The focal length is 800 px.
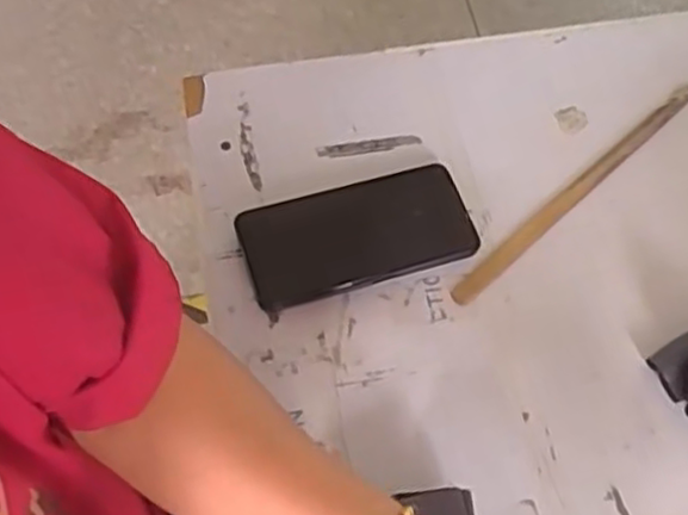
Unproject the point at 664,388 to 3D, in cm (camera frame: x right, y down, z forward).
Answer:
(21.4, 8.7, 53.9)

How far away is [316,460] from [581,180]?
349 mm

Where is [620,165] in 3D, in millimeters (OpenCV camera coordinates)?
(212, -71, 620)

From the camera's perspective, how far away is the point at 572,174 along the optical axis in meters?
0.617

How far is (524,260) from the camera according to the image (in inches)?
22.85

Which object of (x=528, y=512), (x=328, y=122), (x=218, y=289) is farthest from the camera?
(x=328, y=122)

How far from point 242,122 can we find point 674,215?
0.336 m

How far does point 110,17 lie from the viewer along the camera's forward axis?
5.567 feet

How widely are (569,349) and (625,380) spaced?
0.135ft

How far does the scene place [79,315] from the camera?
1.083 ft

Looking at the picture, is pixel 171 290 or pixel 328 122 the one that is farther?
pixel 328 122

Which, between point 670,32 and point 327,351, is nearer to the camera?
point 327,351

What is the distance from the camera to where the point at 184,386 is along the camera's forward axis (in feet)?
1.232

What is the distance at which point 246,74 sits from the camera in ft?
2.112

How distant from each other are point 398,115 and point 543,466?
28.3 cm

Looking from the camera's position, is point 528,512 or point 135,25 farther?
point 135,25

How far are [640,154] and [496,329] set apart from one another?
0.190 metres

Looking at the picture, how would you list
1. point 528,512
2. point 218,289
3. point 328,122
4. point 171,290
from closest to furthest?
point 171,290 → point 528,512 → point 218,289 → point 328,122

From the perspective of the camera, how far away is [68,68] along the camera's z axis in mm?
1678

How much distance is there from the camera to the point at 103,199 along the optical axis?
398 mm

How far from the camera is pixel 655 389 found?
0.542m

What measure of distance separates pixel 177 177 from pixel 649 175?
1.043m

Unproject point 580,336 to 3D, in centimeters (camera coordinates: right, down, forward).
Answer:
(16.4, 5.5, 56.0)
